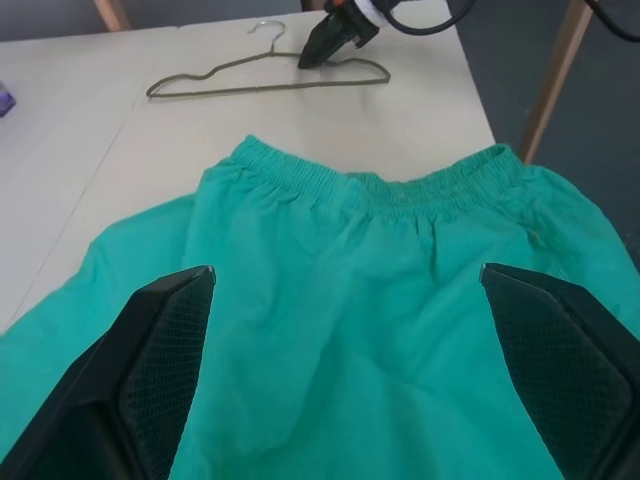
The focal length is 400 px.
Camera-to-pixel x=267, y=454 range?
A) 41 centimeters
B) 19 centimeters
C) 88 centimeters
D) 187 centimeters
B) 19 centimeters
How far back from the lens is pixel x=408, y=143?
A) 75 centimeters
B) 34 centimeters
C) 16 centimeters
B) 34 centimeters
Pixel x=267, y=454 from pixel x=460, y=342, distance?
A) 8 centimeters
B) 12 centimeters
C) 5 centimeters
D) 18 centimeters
B) 12 centimeters
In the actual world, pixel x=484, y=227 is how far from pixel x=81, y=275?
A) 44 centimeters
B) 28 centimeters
B) 28 centimeters
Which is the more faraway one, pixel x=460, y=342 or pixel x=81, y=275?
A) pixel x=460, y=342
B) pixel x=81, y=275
B) pixel x=81, y=275
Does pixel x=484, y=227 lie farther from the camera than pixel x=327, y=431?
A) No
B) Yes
B) Yes
